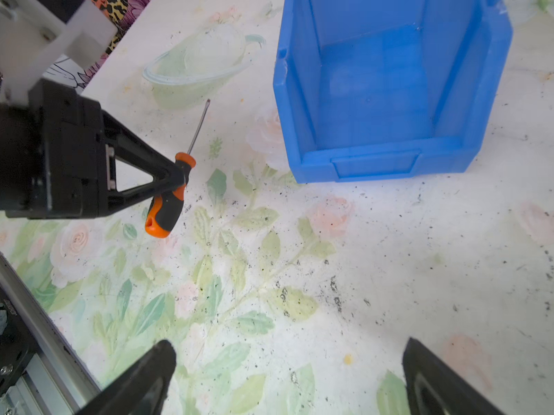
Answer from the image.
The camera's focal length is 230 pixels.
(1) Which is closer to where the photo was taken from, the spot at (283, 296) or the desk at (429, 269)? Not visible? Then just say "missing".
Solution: The desk at (429, 269)
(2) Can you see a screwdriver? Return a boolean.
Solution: True
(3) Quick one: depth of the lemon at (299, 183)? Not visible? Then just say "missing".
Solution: missing
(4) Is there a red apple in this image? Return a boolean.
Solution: False
